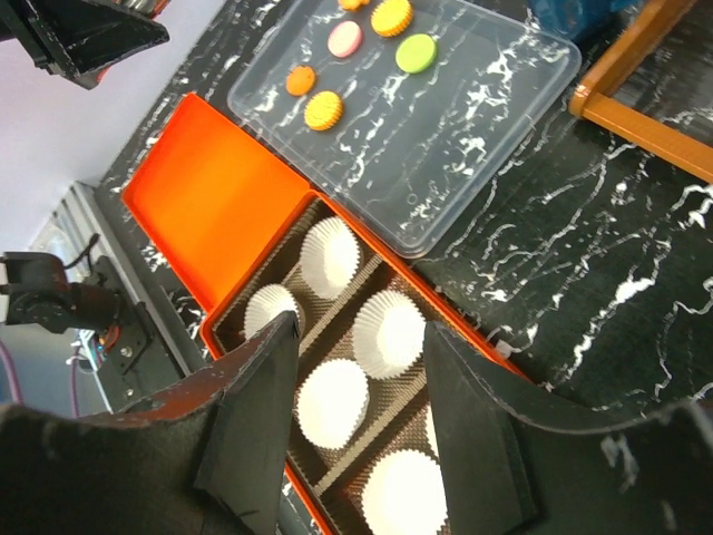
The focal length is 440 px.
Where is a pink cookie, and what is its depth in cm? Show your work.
Position in the image: (345, 38)
Edge pixels: (331, 52), (358, 26)
Apparent size = √((358 - 331)² + (52 - 26)²) = 37 px
Real size ≈ 4.4 cm
Distance from the camera = focal length · real size / apparent size = 440 · 4.4 / 37 = 52.3 cm
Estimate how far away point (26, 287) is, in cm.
49.9
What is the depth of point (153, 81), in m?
0.755
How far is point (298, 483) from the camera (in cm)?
37.2
